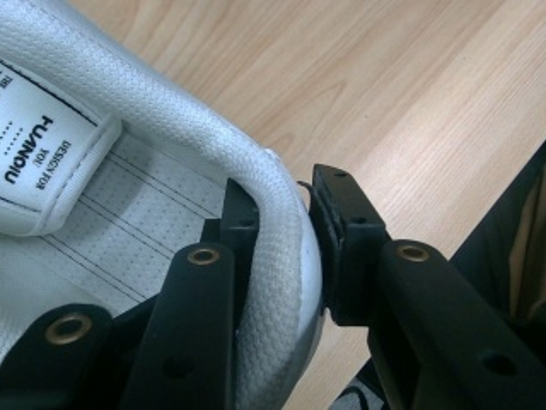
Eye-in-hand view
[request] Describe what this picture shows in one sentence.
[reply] Two black gripper fingers hold the padded edge of a white shoe with a printed label on its tongue, above a light wood-grain surface.
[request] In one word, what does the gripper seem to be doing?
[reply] Grasping
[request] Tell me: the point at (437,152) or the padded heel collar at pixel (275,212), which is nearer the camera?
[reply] the padded heel collar at pixel (275,212)
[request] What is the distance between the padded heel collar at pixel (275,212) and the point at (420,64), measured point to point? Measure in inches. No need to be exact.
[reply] 8 inches
